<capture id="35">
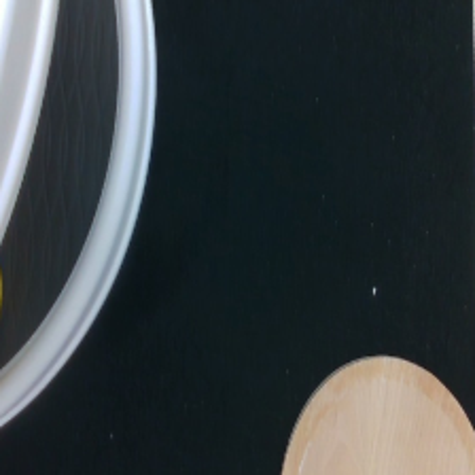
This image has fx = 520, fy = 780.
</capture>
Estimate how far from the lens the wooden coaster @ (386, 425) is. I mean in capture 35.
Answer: Its depth is about 0.299 m.
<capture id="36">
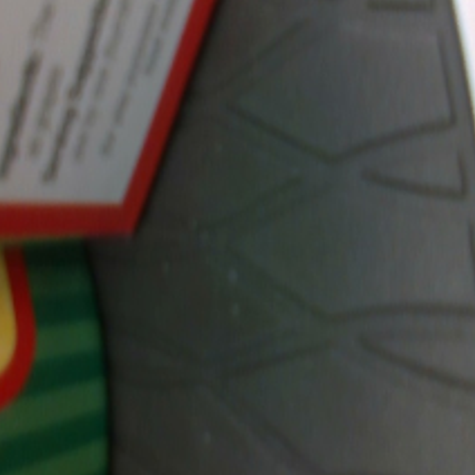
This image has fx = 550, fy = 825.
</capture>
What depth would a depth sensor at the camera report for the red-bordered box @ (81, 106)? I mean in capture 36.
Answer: Somewhere near 0.052 m.
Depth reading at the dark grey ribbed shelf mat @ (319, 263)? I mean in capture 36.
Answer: Estimated at 0.053 m.
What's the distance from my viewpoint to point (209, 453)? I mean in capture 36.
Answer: 0.061 m.
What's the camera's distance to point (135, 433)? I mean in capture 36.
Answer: I'd estimate 0.068 m.
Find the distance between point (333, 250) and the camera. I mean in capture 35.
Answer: It's about 0.316 m away.
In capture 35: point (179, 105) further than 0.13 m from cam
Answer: Yes.
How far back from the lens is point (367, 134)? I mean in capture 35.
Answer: Roughly 0.318 m from the viewpoint.
